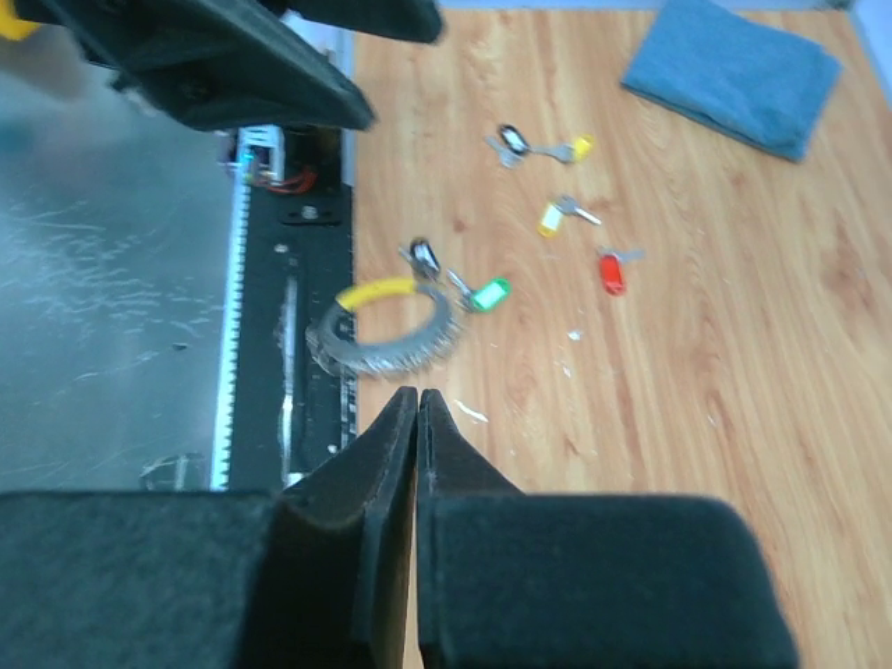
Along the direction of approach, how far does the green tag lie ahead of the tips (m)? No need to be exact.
0.31 metres.
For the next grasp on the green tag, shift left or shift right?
Right.
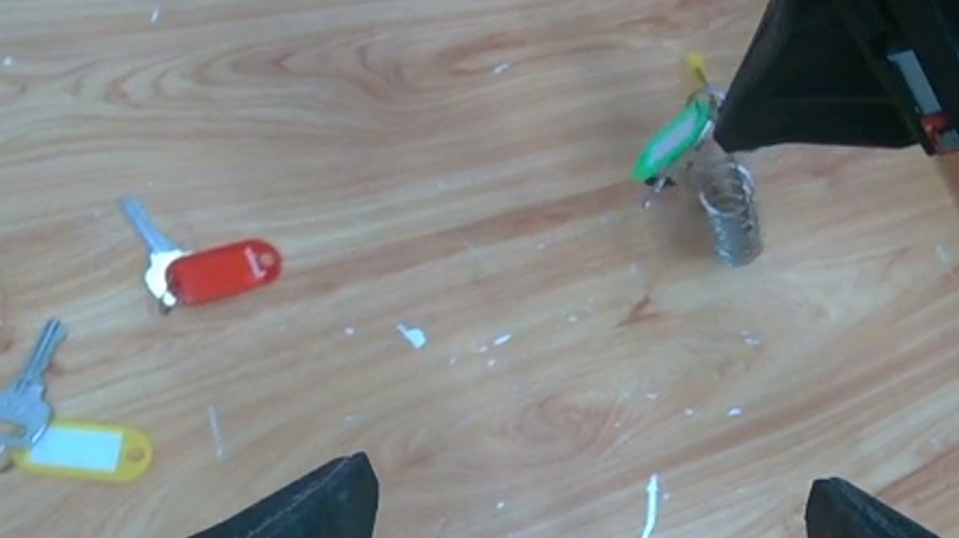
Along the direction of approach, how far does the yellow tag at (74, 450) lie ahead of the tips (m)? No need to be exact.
0.10 metres.
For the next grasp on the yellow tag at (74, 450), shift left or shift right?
Left.
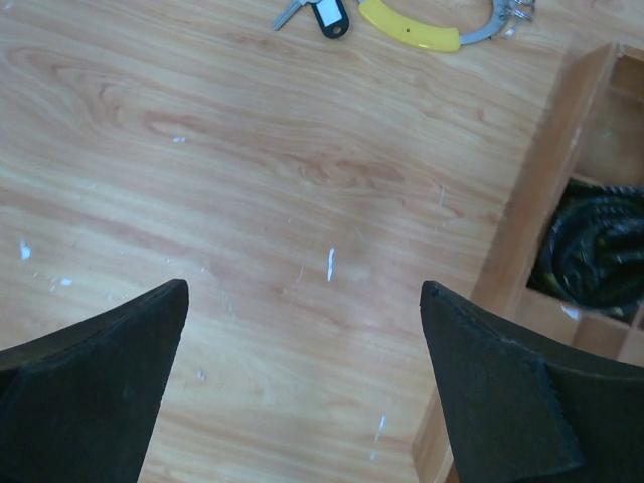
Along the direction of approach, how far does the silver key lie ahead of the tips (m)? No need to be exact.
0.24 metres.
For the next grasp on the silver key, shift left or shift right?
Left.
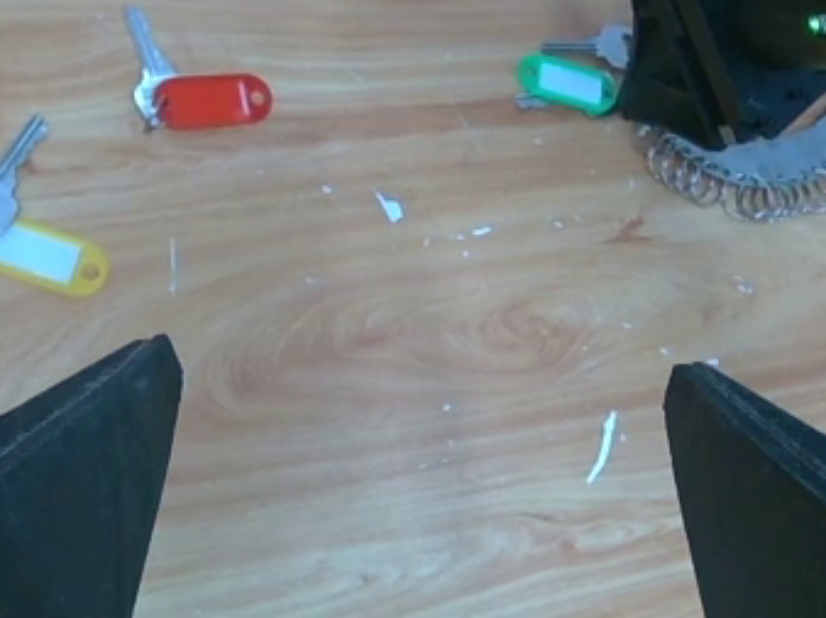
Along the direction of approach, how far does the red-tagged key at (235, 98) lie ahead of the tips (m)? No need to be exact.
0.22 metres.
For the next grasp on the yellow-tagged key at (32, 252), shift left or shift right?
Left.
